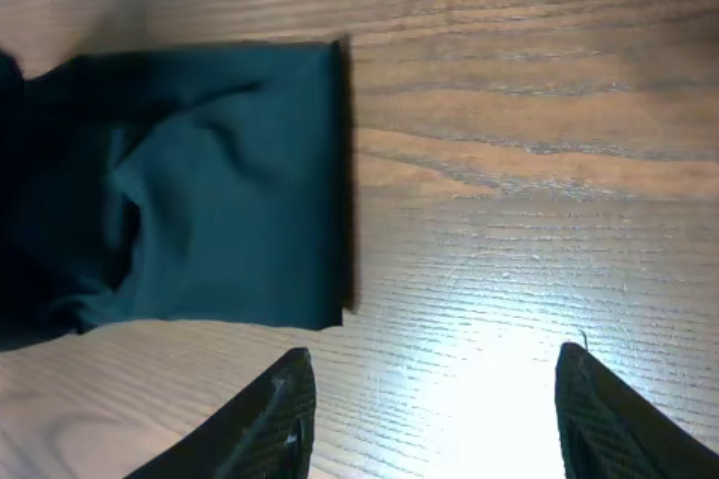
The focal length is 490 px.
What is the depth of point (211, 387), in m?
0.319
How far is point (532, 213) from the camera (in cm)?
22.7
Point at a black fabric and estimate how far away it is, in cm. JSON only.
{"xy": [152, 184], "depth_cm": 31.9}
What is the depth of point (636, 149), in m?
0.207
